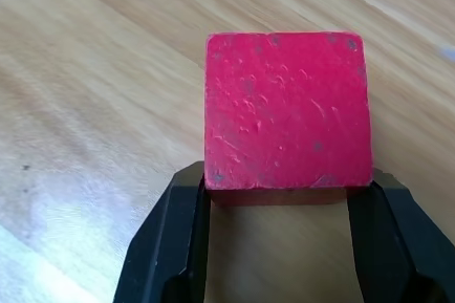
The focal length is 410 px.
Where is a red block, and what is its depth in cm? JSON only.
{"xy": [288, 137], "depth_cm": 9.7}
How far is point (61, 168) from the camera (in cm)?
13.1
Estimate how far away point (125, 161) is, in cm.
13.2
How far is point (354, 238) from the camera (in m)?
0.12
